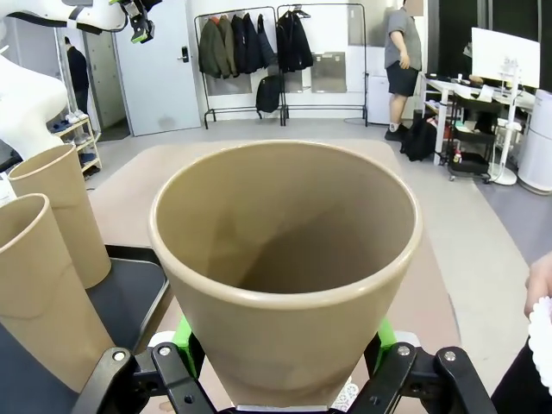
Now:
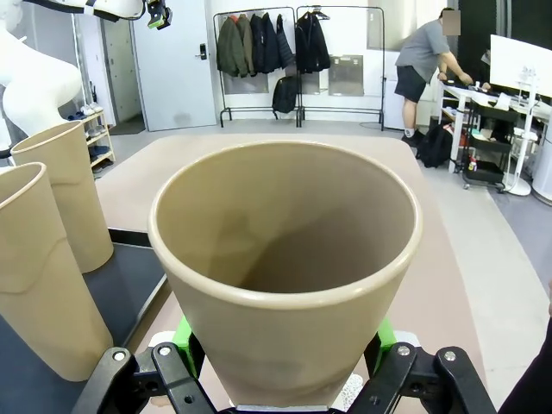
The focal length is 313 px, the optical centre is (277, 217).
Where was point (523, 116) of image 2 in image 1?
[507, 106]
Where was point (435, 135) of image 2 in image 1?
[419, 129]
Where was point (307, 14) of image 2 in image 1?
[288, 13]
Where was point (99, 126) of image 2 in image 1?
[85, 133]
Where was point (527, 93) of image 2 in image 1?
[510, 84]
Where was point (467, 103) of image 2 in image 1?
[449, 96]
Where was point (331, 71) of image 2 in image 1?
[313, 68]
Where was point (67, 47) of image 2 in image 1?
[50, 56]
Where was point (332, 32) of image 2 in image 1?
[313, 30]
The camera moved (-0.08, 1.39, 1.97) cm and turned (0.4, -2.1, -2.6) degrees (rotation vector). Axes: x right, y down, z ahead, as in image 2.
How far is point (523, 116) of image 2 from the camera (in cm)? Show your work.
Match in image 1: (507, 106)
Lens distortion: too large to triangulate
Depth by eye ~ 188.1 cm
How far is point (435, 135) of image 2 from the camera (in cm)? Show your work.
Match in image 1: (419, 129)
Lens distortion: too large to triangulate
Depth by eye ~ 252.2 cm
